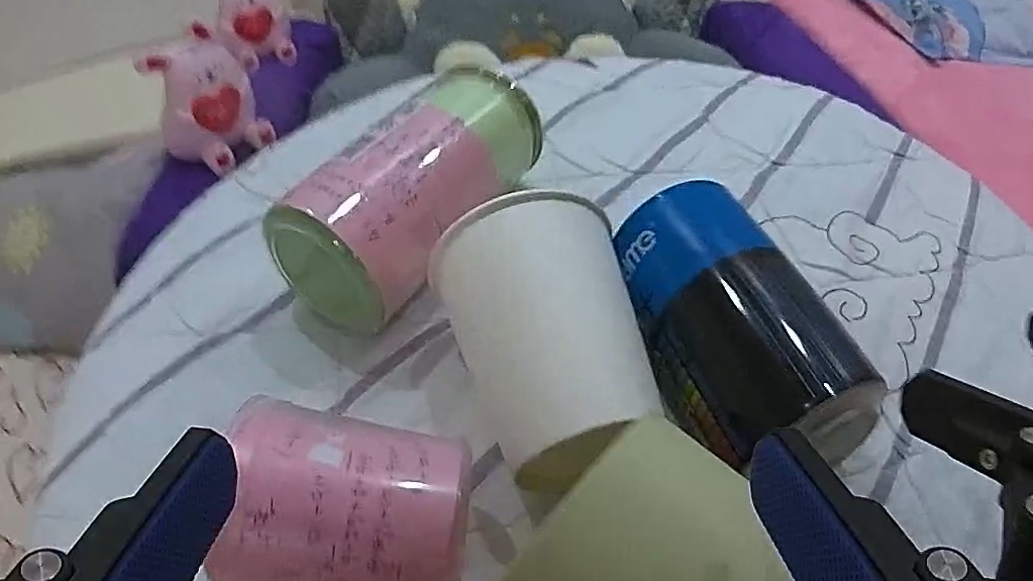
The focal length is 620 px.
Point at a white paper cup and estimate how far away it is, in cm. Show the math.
Pixel: (549, 317)
Endpoints: (462, 357), (627, 292)
Apparent span = sqrt((627 - 462)**2 + (357 - 292)**2) = 177 px
Actual span ~ 5.9 cm
Depth = focal length * actual span / apparent span = 620 * 5.9 / 177 = 20.7 cm
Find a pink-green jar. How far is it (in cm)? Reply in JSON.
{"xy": [403, 206], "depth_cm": 24.2}
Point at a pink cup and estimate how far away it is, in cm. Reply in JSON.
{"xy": [342, 514], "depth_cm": 14.5}
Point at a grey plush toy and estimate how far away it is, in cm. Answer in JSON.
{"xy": [514, 14], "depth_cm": 83.5}
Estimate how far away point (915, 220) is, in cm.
29.8
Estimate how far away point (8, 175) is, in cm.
90.0
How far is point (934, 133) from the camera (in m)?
0.643
